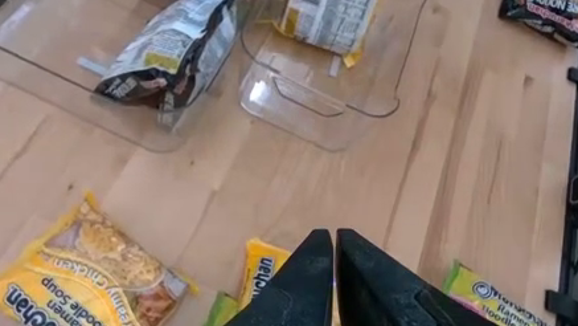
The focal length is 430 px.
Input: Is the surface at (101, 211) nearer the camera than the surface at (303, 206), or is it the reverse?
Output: It's the surface at (101, 211).
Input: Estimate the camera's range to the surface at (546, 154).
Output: About 588mm from the camera.
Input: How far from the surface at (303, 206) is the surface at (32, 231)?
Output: The distance is about 260mm.
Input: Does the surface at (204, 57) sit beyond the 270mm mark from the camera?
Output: yes
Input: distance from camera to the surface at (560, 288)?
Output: Depth: 507mm.
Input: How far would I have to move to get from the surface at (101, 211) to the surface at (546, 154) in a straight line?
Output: They're about 569mm apart.
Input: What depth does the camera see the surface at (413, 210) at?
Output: It's about 498mm away.
